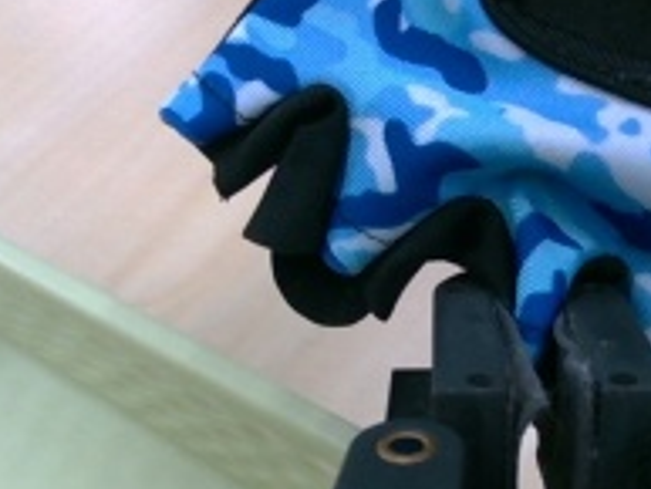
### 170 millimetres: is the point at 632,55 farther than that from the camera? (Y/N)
N

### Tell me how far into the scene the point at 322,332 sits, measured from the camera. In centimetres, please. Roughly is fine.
24 centimetres

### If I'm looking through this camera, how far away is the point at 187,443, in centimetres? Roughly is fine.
21 centimetres

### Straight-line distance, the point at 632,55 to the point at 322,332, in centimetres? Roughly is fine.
16 centimetres

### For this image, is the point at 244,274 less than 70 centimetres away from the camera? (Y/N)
Y

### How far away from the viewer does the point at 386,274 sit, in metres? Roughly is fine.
0.10 metres

